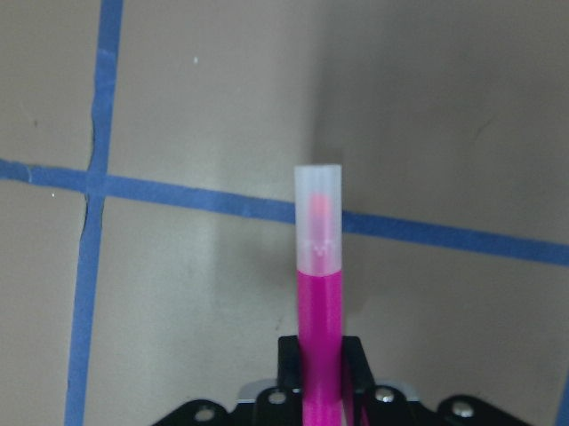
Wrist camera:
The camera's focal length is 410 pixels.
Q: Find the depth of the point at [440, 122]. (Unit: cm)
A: Roughly 18.5 cm.
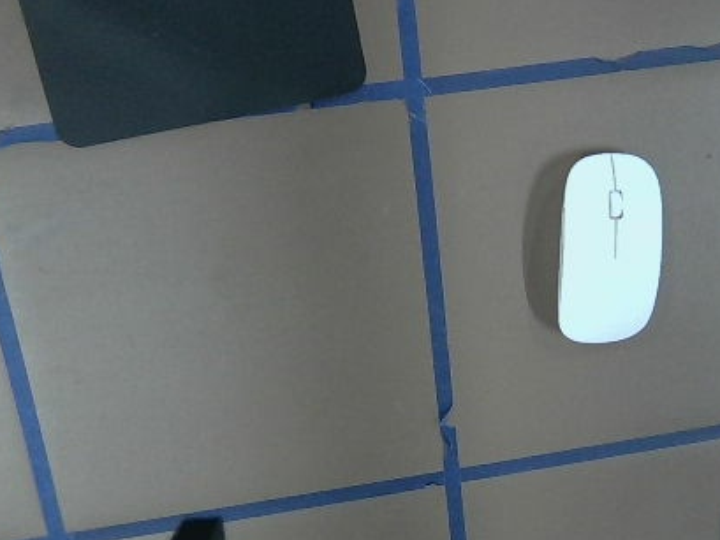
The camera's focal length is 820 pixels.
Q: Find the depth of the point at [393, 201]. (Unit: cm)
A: Roughly 45.9 cm.
